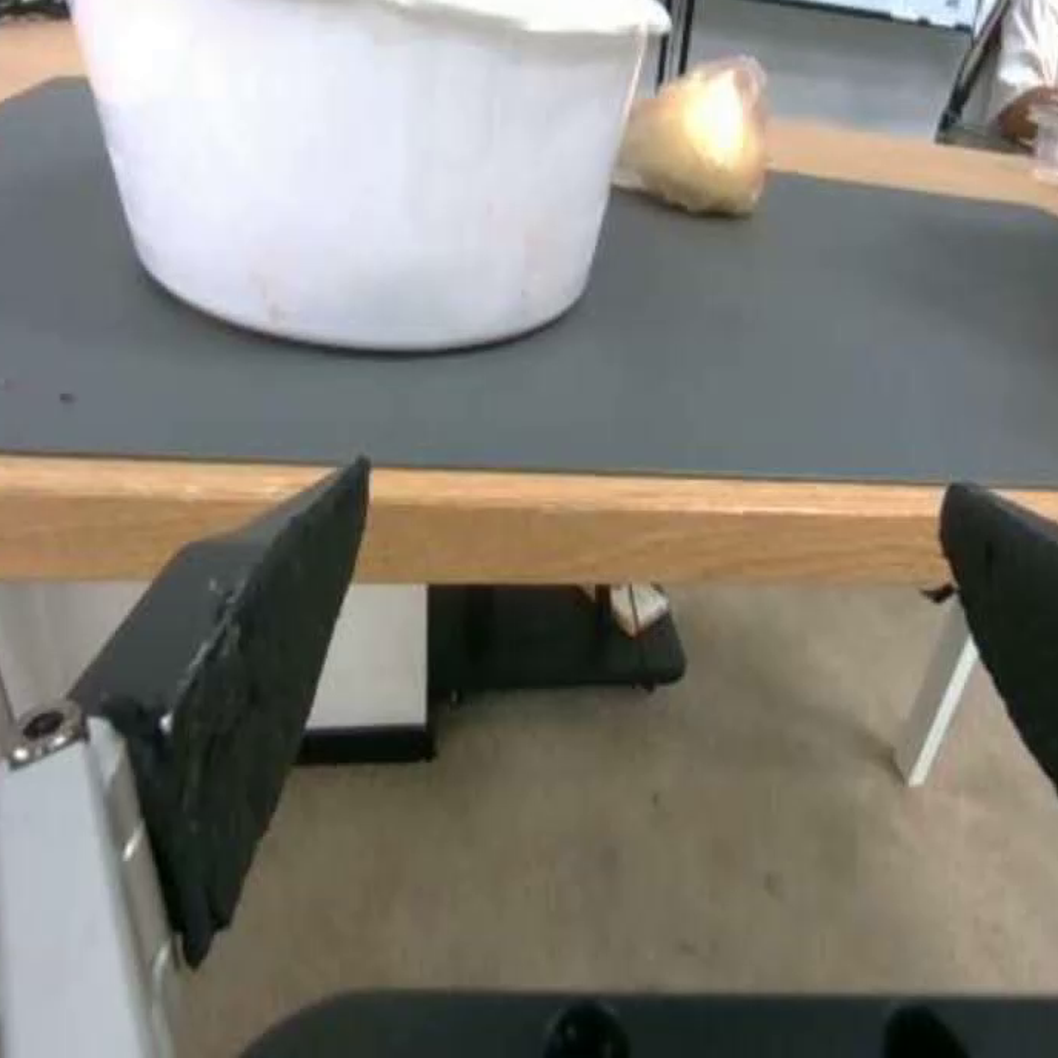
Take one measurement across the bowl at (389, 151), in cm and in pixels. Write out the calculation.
Real size: about 18.8 cm
Endpoints: (108, 151), (617, 151)
Apparent size = 617 - 108 = 509 px
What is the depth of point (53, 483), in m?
0.211
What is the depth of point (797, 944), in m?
1.028
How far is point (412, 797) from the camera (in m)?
1.103
